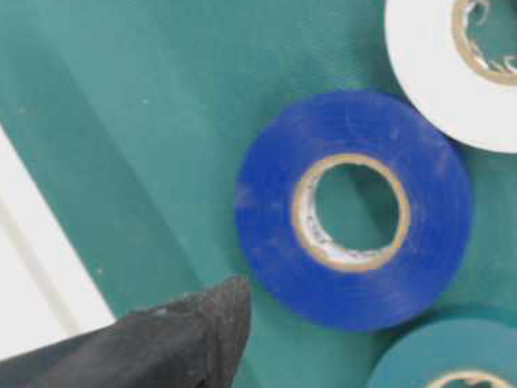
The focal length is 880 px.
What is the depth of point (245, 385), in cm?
30.7
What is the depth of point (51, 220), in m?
0.262
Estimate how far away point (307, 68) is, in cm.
28.2
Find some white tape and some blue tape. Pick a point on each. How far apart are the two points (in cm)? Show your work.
White tape: pixel (501, 110), depth ≈ 25.7 cm
Blue tape: pixel (369, 124), depth ≈ 26.4 cm
Gap in the image plane ≈ 3.9 cm
Depth gap = 26.4 − 25.7 = 0.7 cm
Distance = √(gap in the image plane² + depth gap²) = √(3.9² + 0.7²) = 4.0 cm
